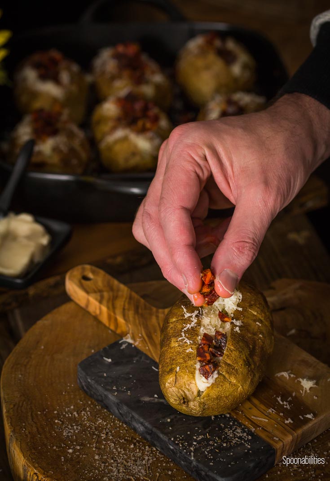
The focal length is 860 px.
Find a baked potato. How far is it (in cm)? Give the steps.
Position in the image: (214, 350)
Edges: (178, 409), (253, 288)
Span in the image = √((253 − 178)² + (409 − 288)²) = 142 px
Physical span ≈ 9.2 cm
Depth = focal length × physical span ÷ span in the image = 860 × 9.2 ÷ 142 = 55.7 cm
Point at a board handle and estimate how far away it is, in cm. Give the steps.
Position in the image: (116, 307)
Edges: (69, 271), (159, 340)
Span in the image = √((159 − 69)² + (340 − 271)²) = 113 px
Physical span ≈ 8.6 cm
Depth = focal length × physical span ÷ span in the image = 860 × 8.6 ÷ 113 = 65.5 cm
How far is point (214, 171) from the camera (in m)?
0.60
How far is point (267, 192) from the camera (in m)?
0.58
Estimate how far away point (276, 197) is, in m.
0.58
